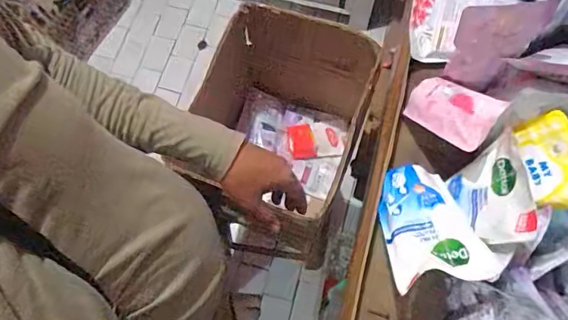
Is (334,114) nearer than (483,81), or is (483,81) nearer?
(483,81)

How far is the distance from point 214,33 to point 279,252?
0.92 metres

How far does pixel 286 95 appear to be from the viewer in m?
1.06

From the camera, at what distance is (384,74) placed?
112.6cm

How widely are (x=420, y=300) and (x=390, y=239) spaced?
115mm

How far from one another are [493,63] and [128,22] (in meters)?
1.47

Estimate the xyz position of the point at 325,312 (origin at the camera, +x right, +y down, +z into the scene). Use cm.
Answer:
(9.9, 35.8, 103.5)

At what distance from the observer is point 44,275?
10.71 inches

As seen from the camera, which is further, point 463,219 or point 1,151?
point 463,219

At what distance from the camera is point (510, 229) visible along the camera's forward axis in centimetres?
51.2

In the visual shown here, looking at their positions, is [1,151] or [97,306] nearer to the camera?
[1,151]

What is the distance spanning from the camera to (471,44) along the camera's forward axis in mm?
634

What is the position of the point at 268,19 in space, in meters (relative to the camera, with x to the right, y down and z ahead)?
(-0.030, -0.273, 0.853)

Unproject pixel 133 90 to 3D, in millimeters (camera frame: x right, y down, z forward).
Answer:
(-171, -79, 500)

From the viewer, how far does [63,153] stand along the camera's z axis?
1.029 ft

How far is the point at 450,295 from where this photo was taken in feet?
2.04

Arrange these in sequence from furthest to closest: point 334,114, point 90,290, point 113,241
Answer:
point 334,114
point 113,241
point 90,290

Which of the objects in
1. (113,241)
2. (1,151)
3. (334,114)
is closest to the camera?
(1,151)

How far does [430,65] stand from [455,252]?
13.34 inches

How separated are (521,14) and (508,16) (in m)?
0.01

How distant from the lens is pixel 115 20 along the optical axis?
1722 millimetres

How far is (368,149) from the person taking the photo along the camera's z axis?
1.06m

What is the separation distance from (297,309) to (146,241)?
42.18 inches
